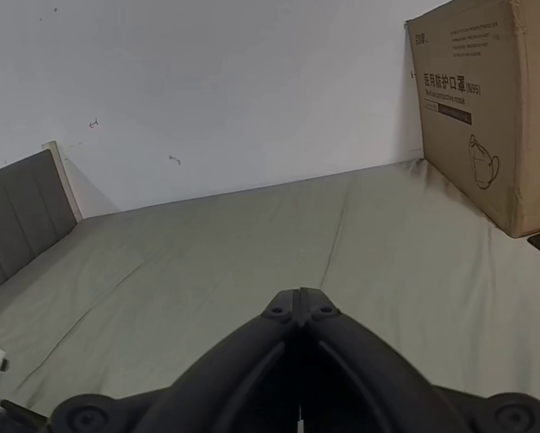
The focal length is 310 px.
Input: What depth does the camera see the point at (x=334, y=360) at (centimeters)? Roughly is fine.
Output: 8 cm
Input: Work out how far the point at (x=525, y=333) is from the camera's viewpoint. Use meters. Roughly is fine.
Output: 0.32 m
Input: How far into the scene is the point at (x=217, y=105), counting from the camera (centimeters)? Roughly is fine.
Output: 105 cm
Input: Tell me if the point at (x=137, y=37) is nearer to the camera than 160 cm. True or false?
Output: true
